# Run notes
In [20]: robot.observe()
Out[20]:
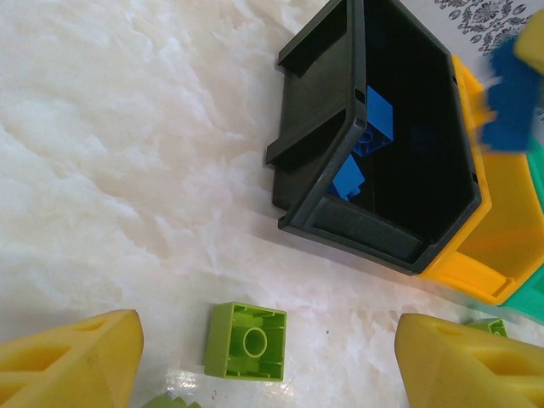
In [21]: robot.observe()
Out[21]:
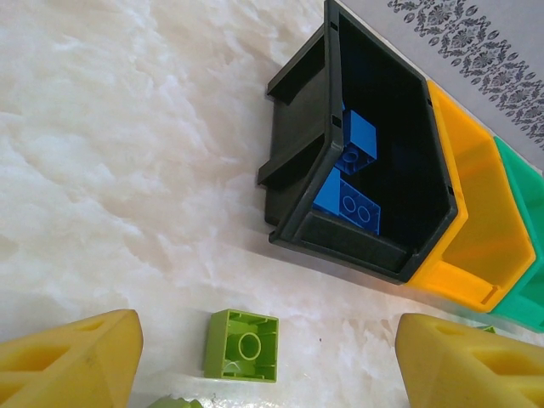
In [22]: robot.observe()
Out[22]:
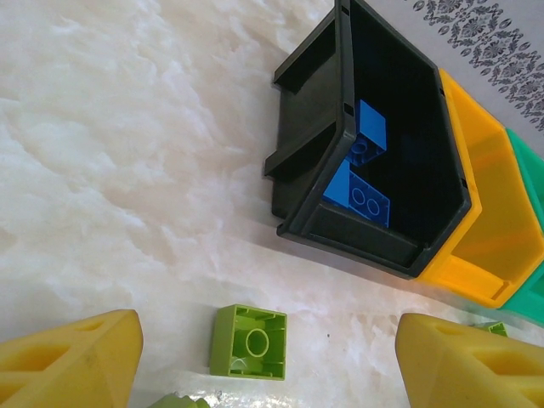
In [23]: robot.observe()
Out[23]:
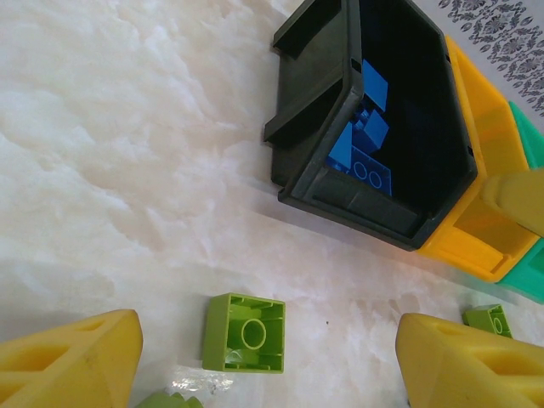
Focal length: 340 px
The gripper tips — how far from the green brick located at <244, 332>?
6.7 centimetres
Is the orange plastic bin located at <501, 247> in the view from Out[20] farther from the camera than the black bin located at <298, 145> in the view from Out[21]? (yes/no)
Yes
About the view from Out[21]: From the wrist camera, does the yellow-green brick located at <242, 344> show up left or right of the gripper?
Left
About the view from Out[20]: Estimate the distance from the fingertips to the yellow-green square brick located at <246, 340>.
7.3 centimetres
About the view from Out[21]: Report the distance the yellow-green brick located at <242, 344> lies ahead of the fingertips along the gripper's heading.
5.6 centimetres
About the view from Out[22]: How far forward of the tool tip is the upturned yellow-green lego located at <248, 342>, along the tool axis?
5.1 centimetres
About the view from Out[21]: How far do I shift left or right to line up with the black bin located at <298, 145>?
Right by 1.8 centimetres
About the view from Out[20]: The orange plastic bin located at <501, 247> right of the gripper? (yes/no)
Yes
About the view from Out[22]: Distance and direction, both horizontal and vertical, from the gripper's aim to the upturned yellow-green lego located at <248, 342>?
Left by 1.0 centimetres and down by 6.2 centimetres
